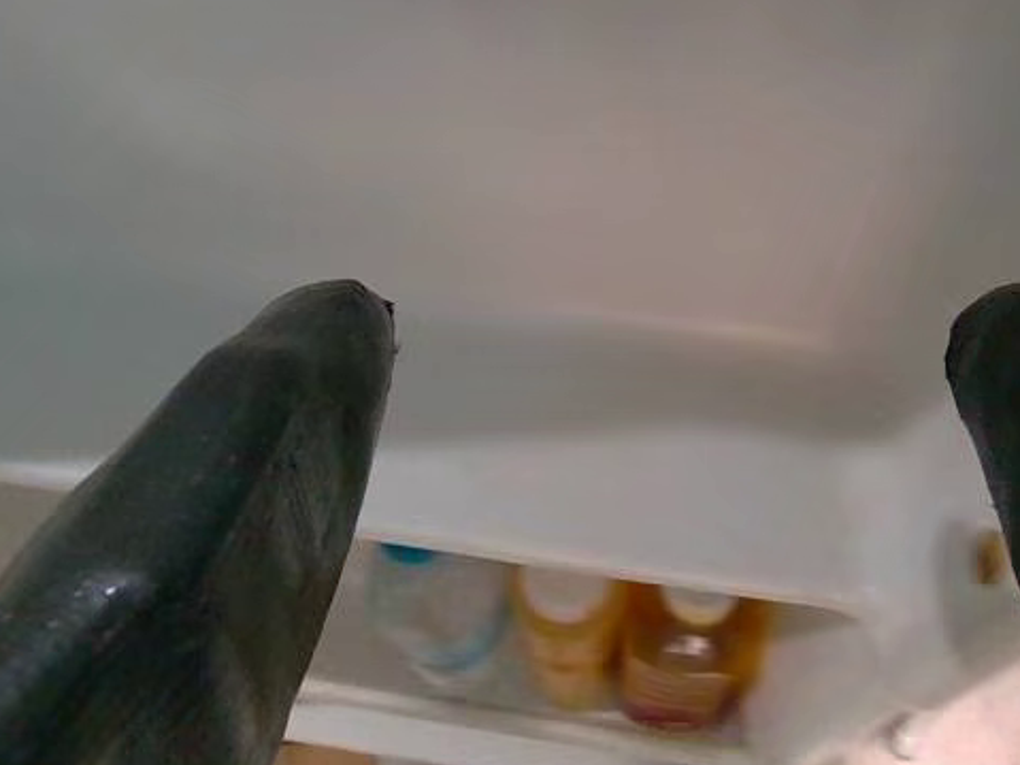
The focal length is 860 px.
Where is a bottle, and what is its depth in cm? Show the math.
Position in the image: (571, 612)
Edges: (524, 634), (615, 646)
Apparent size = √((615 - 524)² + (646 - 634)²) = 92 px
Actual size ≈ 4.2 cm
Depth = focal length × actual size / apparent size = 860 × 4.2 / 92 = 39.3 cm
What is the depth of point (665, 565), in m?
0.214
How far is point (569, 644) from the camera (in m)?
0.385
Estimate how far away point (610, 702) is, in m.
0.423
